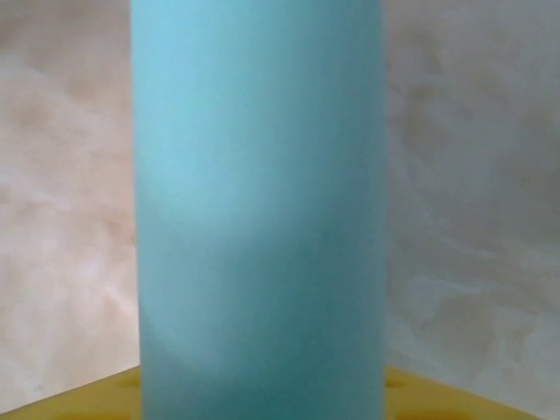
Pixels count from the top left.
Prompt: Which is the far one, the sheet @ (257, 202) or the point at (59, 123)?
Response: point at (59, 123)

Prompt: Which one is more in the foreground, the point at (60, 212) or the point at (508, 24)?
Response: point at (508, 24)

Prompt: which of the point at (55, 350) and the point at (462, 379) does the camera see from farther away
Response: point at (55, 350)

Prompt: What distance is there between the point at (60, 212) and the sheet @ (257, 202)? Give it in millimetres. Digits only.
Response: 229

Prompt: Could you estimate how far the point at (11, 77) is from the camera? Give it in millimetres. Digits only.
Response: 276

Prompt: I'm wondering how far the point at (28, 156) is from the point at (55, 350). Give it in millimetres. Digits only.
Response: 107

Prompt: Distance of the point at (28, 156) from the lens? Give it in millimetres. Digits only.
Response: 268

